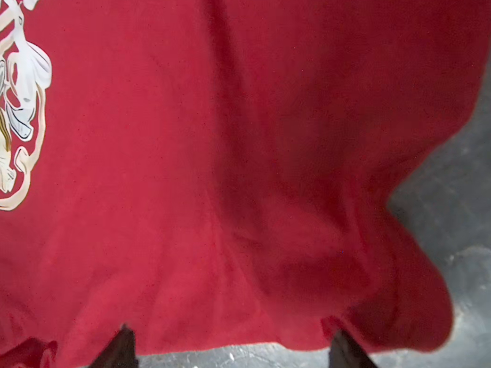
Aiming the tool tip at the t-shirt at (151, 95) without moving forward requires two inches left and two inches up.
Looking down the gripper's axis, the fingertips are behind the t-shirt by four inches.
